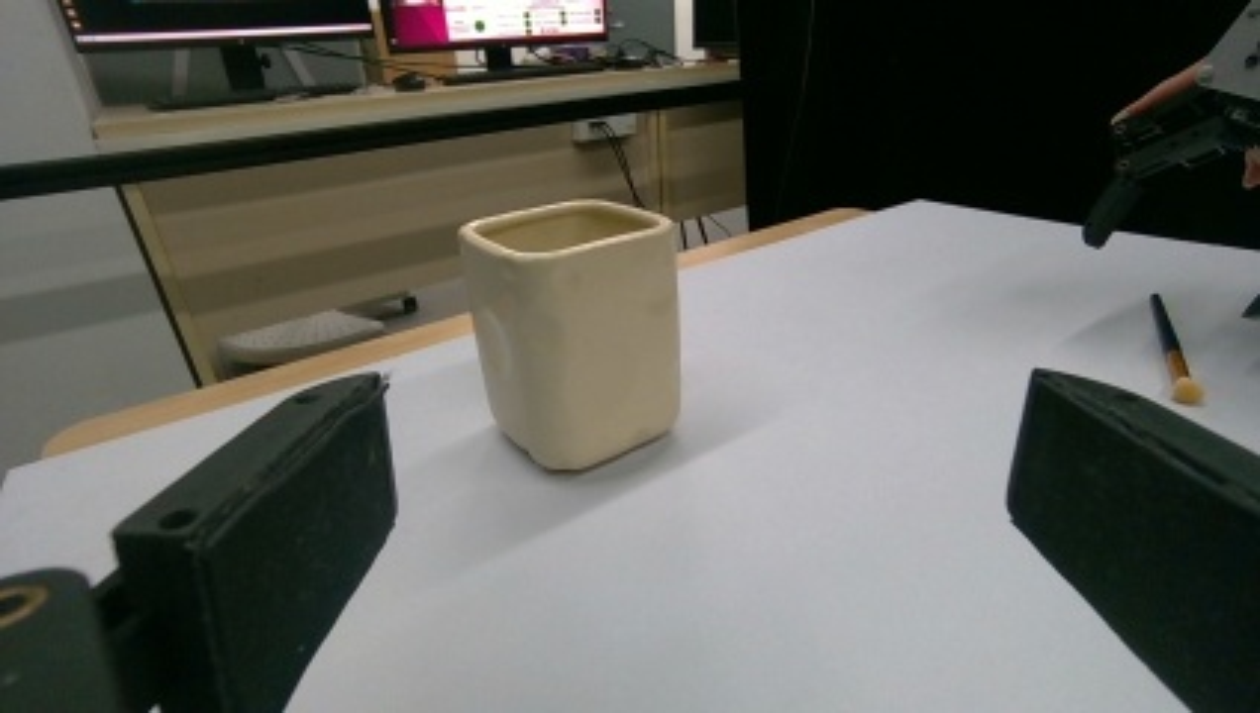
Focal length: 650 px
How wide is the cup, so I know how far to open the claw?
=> approx. 94 millimeters
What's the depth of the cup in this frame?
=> approx. 254 millimeters
